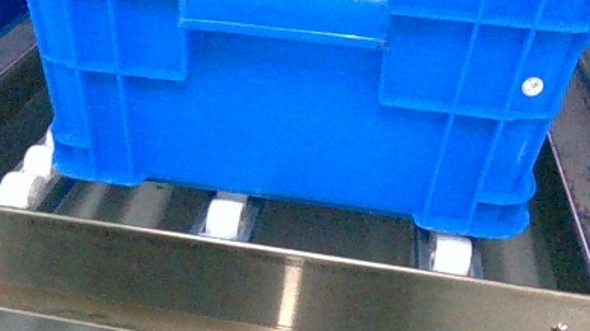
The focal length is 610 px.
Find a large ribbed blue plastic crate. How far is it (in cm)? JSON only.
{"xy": [316, 56], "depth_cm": 31.5}
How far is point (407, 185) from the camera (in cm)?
36.1
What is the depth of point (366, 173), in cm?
36.3
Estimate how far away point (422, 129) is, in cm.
32.4
